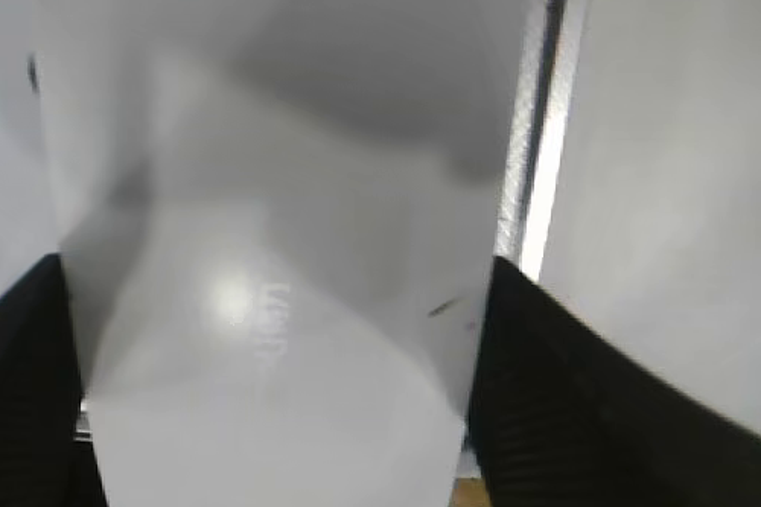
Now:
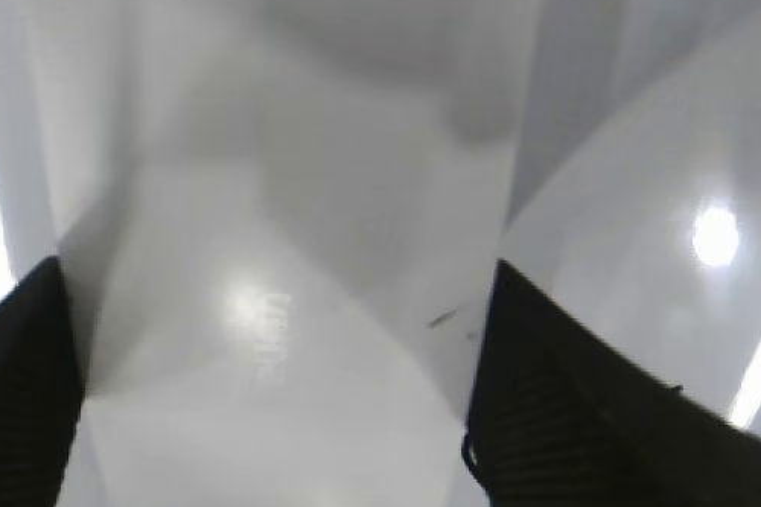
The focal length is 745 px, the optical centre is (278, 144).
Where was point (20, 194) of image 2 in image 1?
out of view
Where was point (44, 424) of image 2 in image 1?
on the gripper
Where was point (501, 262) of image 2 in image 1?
on the gripper
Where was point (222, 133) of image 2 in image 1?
out of view
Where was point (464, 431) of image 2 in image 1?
on the gripper
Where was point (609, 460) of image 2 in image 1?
on the gripper
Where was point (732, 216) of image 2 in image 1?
out of view
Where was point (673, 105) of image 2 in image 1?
out of view
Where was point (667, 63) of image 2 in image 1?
out of view
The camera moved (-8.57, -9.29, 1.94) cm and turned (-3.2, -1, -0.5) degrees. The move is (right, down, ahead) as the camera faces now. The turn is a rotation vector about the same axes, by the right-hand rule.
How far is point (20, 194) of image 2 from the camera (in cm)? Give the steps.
Same point in image 1: out of view, so can't triangulate
Depth ≈ 13.2 cm
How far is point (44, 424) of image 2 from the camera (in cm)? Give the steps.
Same point in image 1: it moves with the camera, so can't triangulate
Depth ≈ 9.7 cm
